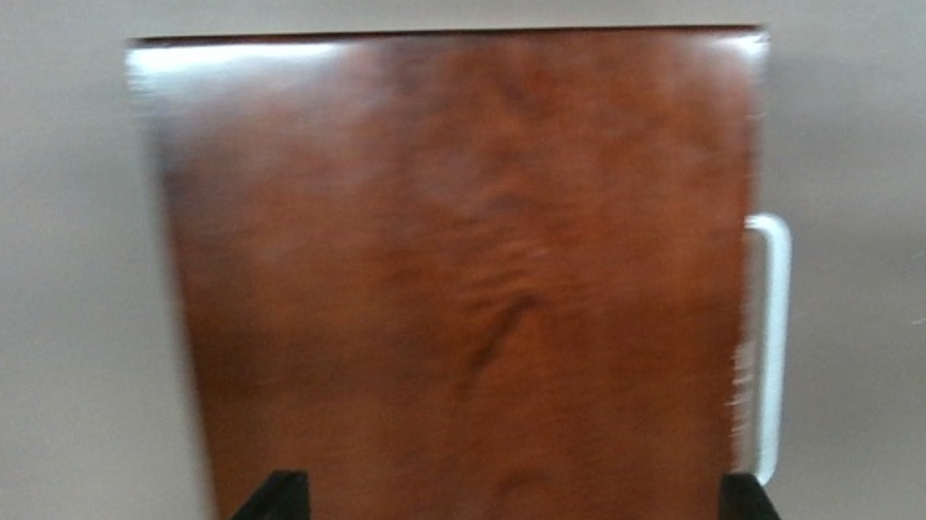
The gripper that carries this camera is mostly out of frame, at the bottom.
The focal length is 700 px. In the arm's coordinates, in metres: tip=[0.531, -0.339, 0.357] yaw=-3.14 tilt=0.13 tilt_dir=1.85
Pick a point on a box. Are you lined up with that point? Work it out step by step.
Box: pixel (463, 326)
Where the gripper would land: (521, 312)
Gap right in the picture ~ -0.027 m
Gap up in the picture ~ -0.006 m
Picture right, in the arm's axes = (cos(yaw), sin(yaw)) = (cos(-3.14), sin(-3.14)) = (-1.000, -0.002)
Picture up, in the arm's axes = (-sin(yaw), cos(yaw)) = (0.002, -1.000)
Move = gap right * picture right + gap up * picture up = -0.027 * (-1.000, -0.002) + (-0.006) * (0.002, -1.000) = (0.027, 0.006) m
Target = tip + move = (0.531, -0.339) + (0.027, 0.006) = (0.558, -0.333) m
Length of the move = sqrt(0.027**2 + 0.006**2) = 0.028 m
Lined up (within 0.02 m)? 0.028 >= 0.02, so no
